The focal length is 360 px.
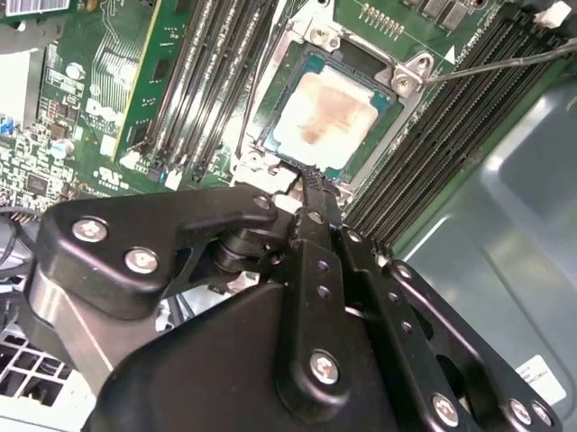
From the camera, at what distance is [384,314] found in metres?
0.086

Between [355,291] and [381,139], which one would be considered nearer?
[355,291]

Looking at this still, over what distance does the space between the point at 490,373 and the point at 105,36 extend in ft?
0.653

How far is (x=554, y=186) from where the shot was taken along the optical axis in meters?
0.158

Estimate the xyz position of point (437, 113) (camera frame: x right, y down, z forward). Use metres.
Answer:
(0.077, -0.051, 0.182)

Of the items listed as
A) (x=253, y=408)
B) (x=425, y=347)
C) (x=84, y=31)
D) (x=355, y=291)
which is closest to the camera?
(x=253, y=408)

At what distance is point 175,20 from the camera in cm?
14.5

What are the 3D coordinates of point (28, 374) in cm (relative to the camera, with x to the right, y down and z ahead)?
(-15.8, 9.9, 21.7)

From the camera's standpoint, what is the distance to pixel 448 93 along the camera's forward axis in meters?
0.175

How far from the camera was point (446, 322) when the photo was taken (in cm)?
10.2

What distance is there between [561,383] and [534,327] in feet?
0.071

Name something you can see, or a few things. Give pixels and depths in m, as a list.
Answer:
- cpu (329, 112): 0.177 m

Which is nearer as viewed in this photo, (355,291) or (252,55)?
(355,291)

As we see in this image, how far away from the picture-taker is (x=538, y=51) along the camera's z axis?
164 millimetres

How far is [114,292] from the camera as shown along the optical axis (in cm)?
6.4

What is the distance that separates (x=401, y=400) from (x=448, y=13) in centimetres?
16.1

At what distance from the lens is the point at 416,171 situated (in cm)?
19.9

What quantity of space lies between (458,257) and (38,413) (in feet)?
0.843
